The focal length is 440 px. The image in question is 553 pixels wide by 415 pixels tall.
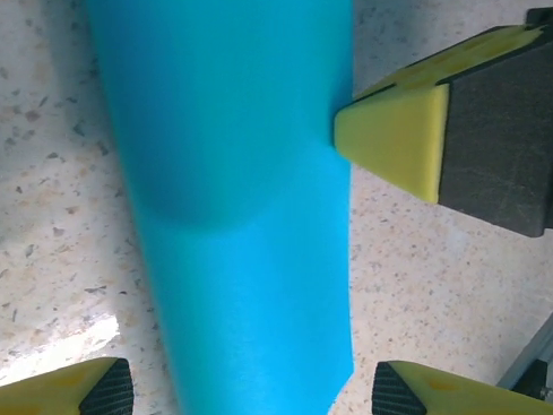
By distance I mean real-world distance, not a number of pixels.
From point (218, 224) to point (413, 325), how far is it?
0.647ft

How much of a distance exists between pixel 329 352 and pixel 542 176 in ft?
0.31

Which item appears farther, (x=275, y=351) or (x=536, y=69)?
(x=275, y=351)

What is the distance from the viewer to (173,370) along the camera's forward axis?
146 millimetres

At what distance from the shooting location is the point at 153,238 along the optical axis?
128mm

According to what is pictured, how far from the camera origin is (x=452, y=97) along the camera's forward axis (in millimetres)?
123

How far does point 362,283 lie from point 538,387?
365 millimetres

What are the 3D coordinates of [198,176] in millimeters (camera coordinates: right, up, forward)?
(-21, 8, 120)

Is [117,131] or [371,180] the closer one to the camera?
[117,131]

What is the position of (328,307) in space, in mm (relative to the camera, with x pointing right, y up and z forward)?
(19, -37, 166)

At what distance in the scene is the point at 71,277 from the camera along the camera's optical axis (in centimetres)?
12.7

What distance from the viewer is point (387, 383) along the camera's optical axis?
86 mm

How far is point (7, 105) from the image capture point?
109 millimetres

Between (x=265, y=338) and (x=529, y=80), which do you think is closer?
(x=529, y=80)

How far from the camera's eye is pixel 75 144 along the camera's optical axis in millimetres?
122

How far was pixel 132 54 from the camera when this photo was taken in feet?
0.36

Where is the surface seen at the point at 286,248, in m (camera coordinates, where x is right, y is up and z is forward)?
(0.003, -0.013, 0.142)

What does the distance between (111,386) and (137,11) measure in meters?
0.09

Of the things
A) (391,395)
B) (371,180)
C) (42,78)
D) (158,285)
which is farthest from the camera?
(371,180)

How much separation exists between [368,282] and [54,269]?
16.1 cm

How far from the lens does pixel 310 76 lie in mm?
137

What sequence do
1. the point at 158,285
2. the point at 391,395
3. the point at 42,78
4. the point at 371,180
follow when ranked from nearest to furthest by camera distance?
1. the point at 391,395
2. the point at 42,78
3. the point at 158,285
4. the point at 371,180

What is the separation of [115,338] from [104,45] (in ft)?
0.29
